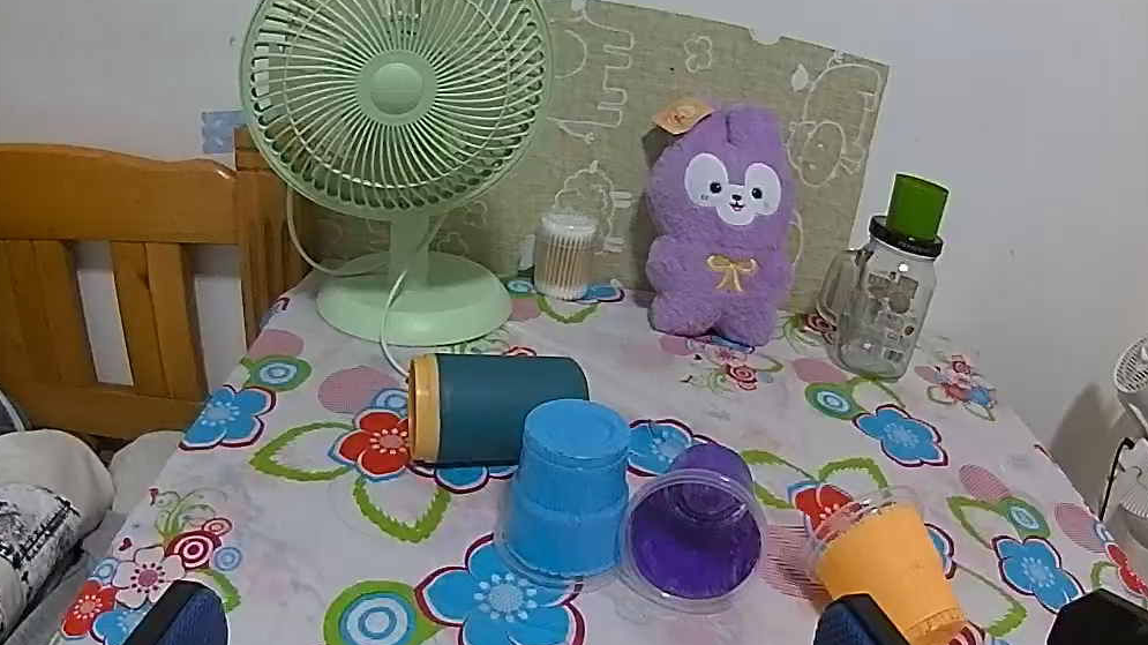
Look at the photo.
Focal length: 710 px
Would a 30 millimeters slot accommodate the blue cup widthwise? (Y/N)
N.
Checking: how far is the green fan at (x=396, y=60) from the purple plush at (x=723, y=195)?
318 millimeters.
Report the depth value at the purple plush.
598 millimeters.
What is the real-world size of the blue cup at its longest?
93 millimeters.
Can you tell how far the green fan is from the camera?
424 millimeters.
